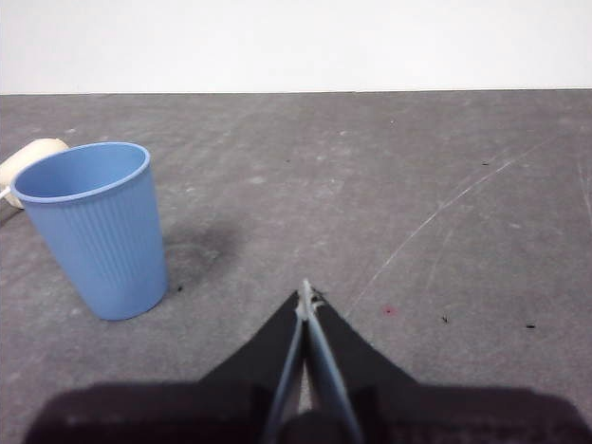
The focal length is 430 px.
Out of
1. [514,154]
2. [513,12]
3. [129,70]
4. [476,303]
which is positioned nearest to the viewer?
[476,303]

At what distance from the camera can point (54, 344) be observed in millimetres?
297

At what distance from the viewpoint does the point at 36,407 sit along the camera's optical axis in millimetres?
256

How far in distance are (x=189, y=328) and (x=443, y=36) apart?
0.583 m

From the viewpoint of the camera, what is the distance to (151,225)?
11.29 inches

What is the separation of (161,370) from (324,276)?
0.133 m

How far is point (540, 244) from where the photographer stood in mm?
343

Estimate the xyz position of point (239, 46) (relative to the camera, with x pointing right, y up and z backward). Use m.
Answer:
(-0.095, 0.297, -0.727)

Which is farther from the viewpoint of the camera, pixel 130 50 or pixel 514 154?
pixel 130 50

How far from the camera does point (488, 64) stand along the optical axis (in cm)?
65.8

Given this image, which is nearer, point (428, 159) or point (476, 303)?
point (476, 303)

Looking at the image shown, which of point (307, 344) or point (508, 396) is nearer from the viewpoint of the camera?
point (508, 396)

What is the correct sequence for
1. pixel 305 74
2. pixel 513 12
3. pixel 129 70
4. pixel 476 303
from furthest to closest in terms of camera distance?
1. pixel 129 70
2. pixel 305 74
3. pixel 513 12
4. pixel 476 303

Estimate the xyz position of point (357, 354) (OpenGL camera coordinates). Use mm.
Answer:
(13, -28, -90)

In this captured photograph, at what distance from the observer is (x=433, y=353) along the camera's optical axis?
264 mm

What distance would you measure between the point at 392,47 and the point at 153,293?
21.69 inches

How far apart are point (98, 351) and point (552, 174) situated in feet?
1.451

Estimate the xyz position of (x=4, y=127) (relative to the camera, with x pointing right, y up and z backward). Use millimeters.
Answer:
(-471, 153, -703)

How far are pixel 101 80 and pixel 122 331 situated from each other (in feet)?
2.188

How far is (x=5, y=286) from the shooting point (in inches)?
13.97

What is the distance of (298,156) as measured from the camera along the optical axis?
1.730 ft

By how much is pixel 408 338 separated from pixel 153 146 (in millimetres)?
450

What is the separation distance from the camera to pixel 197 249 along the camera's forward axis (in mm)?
379
